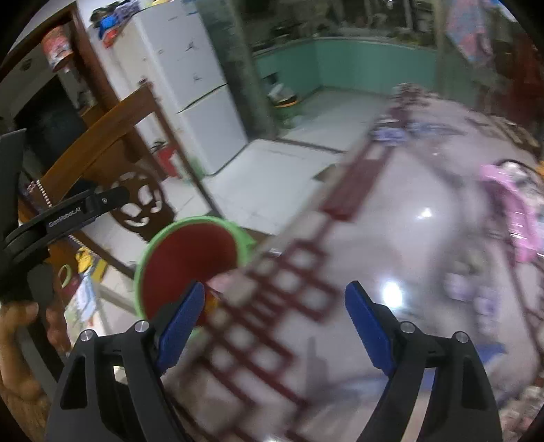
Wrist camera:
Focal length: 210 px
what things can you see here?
there's a glossy table with a brown and white pattern, a green-rimmed tub, a white fridge, a wooden chair and black gripper fingers.
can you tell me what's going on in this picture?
a black gripper is held over a shiny patterned table in a home, with a fridge and a tiled floor in the background.
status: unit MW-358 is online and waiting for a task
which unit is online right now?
unit MW-358
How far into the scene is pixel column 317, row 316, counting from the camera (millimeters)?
176 mm
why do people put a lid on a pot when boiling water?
it keeps the heat in so the water boils faster.
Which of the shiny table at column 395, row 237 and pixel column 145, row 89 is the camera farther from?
pixel column 145, row 89
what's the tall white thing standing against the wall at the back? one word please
fridge
